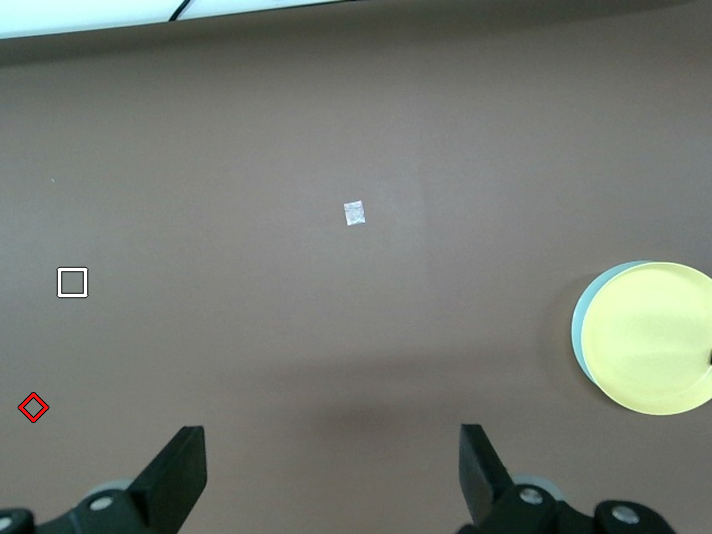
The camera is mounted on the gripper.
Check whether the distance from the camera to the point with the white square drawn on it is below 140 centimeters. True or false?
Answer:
true
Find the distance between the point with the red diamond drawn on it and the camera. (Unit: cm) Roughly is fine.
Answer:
59 centimeters
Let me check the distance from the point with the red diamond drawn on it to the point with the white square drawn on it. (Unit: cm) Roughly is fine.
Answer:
18 centimeters
